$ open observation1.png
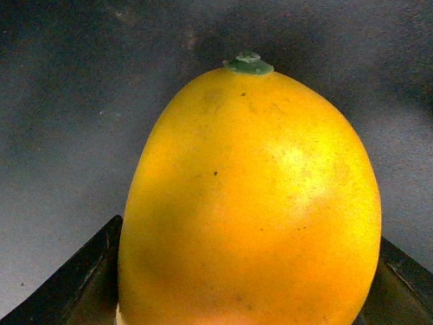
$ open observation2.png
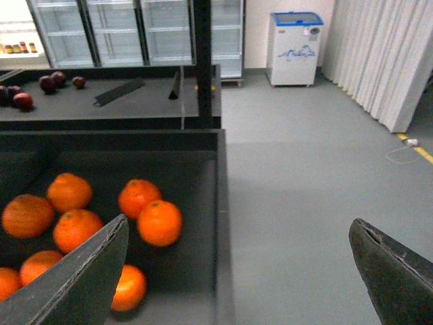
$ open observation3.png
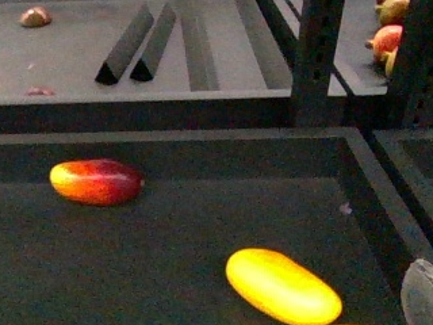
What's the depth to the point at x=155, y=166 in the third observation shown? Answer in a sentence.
It's roughly 78.6 cm from the lens.
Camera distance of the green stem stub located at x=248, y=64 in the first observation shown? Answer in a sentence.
That's 7.7 cm.
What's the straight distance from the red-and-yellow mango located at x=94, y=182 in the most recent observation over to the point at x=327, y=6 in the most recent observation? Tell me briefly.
roughly 39.6 cm
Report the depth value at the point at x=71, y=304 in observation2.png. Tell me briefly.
Close to 6.7 cm.
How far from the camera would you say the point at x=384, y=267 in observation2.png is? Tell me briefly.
Maybe 8.1 cm.
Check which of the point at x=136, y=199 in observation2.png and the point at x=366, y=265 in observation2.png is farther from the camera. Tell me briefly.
Probably the point at x=136, y=199 in observation2.png.
